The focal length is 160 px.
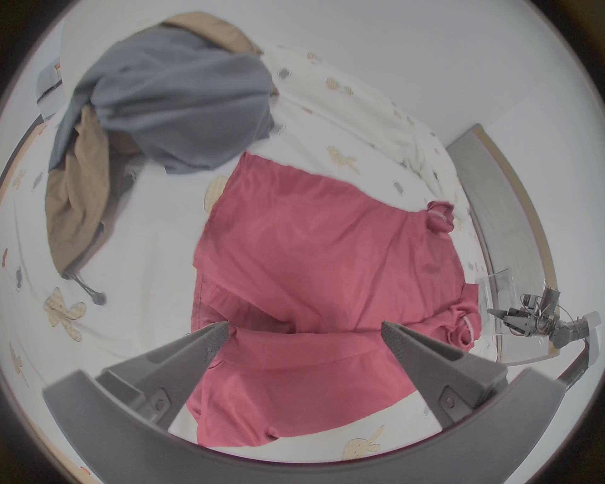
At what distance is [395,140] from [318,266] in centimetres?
47.8

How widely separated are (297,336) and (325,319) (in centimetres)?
4.4

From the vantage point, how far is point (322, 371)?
151 mm

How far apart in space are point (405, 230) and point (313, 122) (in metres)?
0.319

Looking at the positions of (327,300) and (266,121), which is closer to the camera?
(327,300)

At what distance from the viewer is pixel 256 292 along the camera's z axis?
157 mm

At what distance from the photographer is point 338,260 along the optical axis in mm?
205

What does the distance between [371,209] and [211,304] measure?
0.826 feet

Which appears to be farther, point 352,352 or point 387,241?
point 387,241

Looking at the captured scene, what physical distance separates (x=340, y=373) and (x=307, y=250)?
0.152 metres

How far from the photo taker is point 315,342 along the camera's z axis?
147 mm

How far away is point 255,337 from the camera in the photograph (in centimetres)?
13.1

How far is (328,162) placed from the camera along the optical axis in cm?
29.0

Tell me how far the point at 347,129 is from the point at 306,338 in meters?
0.484

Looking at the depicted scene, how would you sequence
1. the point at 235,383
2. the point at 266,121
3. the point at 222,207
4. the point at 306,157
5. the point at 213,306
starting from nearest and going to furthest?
the point at 235,383 → the point at 213,306 → the point at 222,207 → the point at 266,121 → the point at 306,157

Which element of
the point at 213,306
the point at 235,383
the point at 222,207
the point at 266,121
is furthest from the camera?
the point at 266,121

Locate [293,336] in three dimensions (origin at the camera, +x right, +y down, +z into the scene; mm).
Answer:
(-9, 89, 143)

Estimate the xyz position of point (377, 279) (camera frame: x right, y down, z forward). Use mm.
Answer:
(106, 52, 219)

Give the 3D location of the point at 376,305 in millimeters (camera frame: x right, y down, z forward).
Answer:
(102, 87, 208)

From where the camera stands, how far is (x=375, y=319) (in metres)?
0.200

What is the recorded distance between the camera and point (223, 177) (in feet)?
0.637

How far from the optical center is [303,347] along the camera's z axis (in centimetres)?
14.1

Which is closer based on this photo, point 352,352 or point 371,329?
point 352,352
